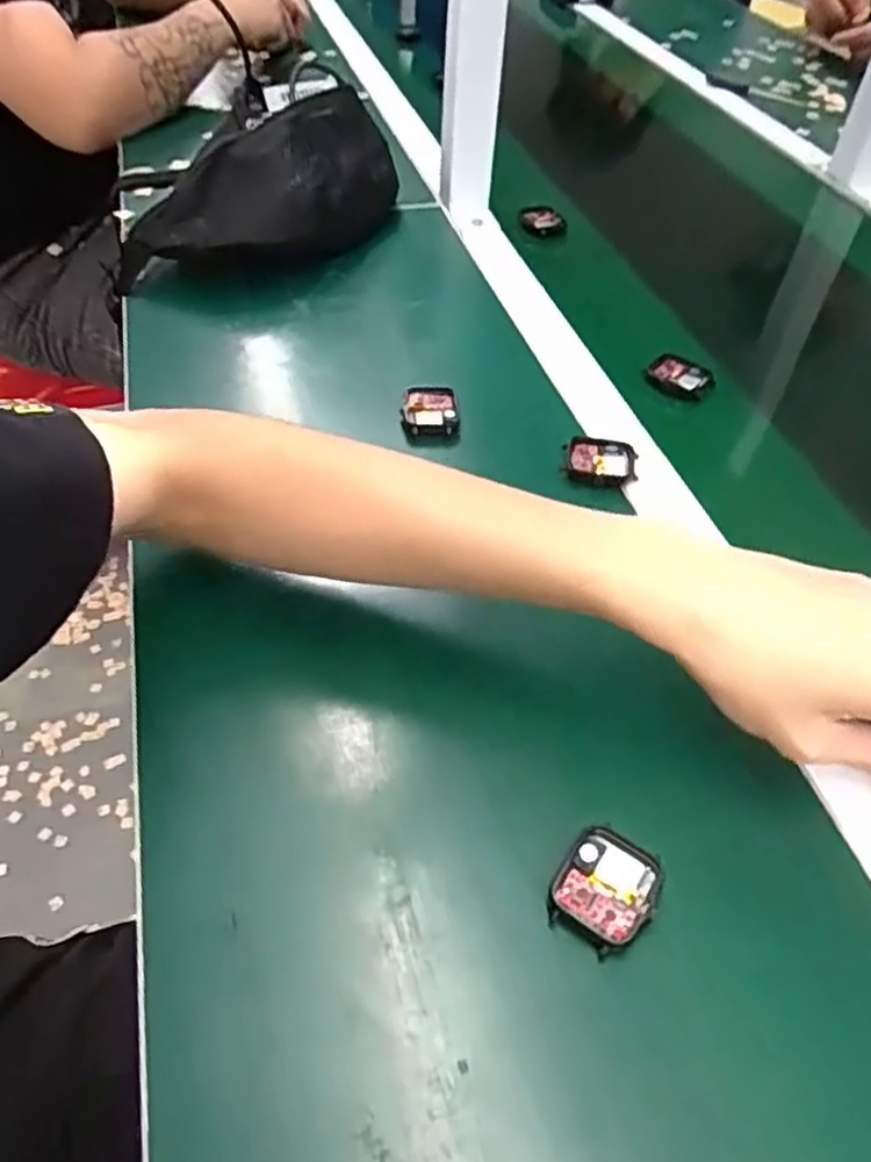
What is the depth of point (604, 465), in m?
0.49
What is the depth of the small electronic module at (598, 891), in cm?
32.1
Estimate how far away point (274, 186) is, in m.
0.63
